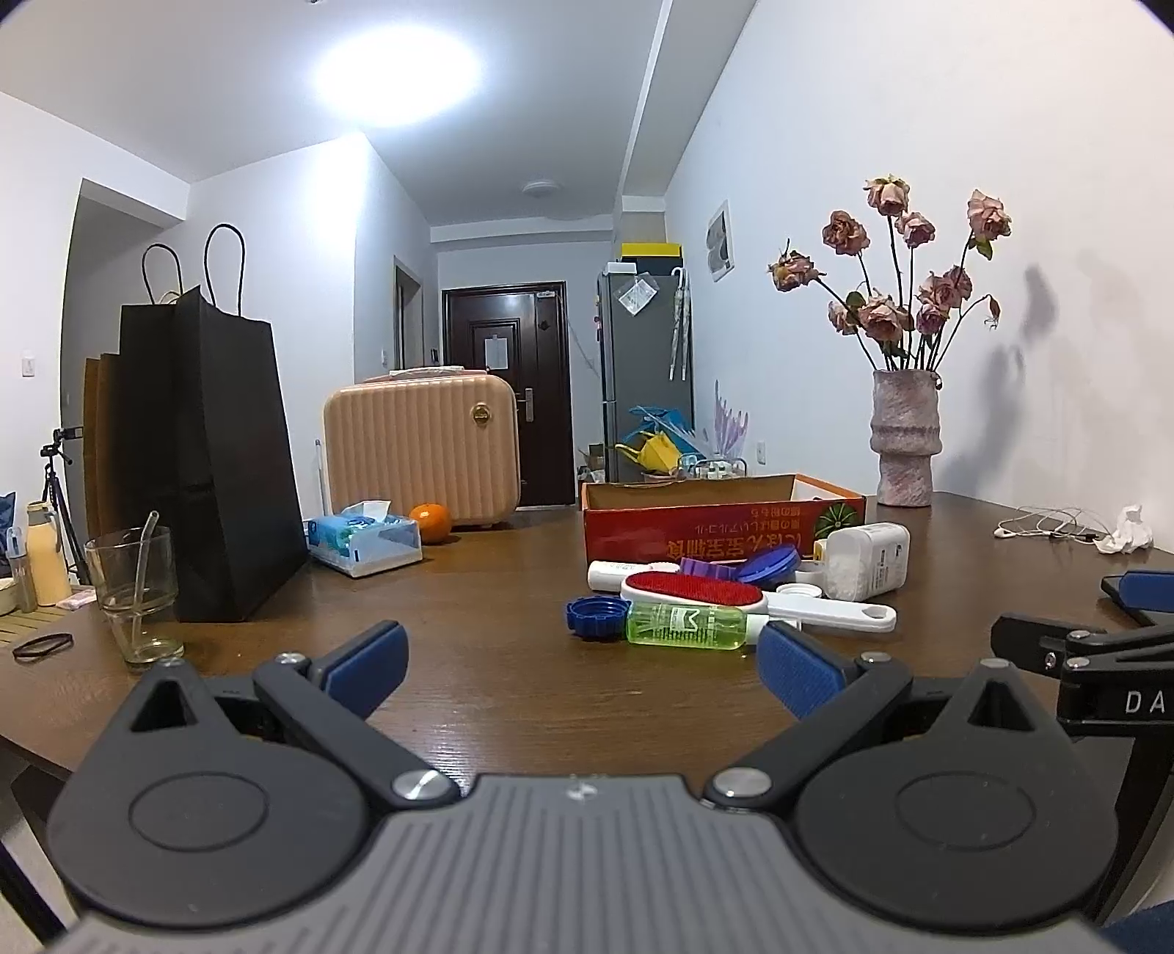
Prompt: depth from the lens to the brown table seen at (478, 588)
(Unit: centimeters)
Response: I'd say 55.9cm.

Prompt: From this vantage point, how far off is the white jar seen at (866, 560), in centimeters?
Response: 43.4cm.

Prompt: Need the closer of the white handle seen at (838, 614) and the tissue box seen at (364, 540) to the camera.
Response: The white handle is closest.

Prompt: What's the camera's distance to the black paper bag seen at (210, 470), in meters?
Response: Looks like 0.425m.

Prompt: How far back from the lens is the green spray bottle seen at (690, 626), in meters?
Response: Around 0.381m.

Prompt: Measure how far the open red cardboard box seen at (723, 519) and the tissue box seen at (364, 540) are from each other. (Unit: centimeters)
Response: Around 40.7cm, point to point.

